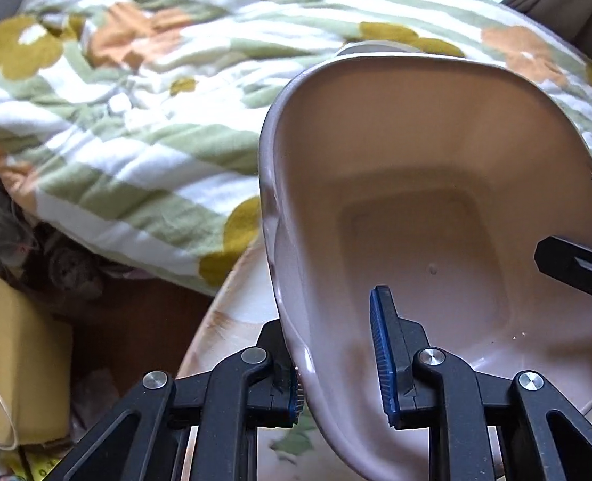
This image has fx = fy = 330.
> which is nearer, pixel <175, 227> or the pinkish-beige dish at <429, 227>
pinkish-beige dish at <429, 227>
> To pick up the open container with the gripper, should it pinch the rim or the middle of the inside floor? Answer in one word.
Rim
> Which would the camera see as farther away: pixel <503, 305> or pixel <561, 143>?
pixel <503, 305>
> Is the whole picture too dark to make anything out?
No, most of the scene is lit well enough to see clearly, though the lower left is darker.
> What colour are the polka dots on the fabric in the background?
No polka dots; it has stripes and flowers.
